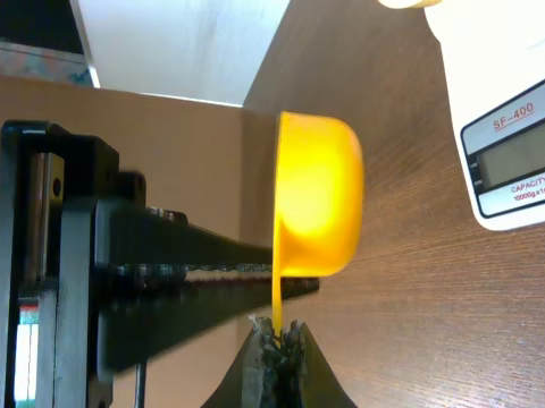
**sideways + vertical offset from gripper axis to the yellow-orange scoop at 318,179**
Right by 9 millimeters, up by 35 millimeters.

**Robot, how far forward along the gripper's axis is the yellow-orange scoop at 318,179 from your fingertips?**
24 millimeters.

